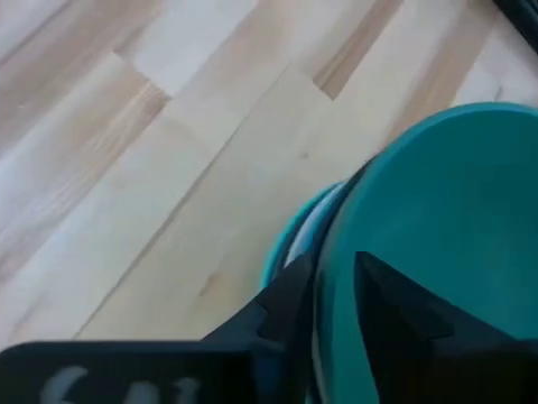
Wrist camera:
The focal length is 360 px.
Input: What's the left-right and up-down distance between where the gripper is pointing and the topmost darker teal-green round bowl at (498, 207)? Measure in inches. Format: JSON Count left and down as positive.
Output: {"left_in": -2.9, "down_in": -0.1}
Input: Is the topmost darker teal-green round bowl still farther away than 3.5 inches along the line the tool tip is pointing? Format: JSON
Output: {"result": false}
